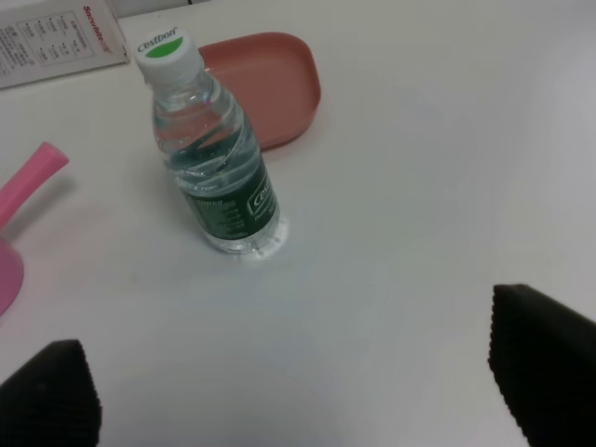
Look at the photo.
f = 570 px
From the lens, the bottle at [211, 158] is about 30.2 centimeters away.
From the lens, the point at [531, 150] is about 39.6 centimeters away.
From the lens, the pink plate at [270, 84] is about 48.1 centimeters away.
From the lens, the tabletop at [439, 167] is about 39.9 centimeters away.
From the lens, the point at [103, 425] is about 32.1 centimeters away.
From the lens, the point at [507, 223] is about 36.2 centimeters away.
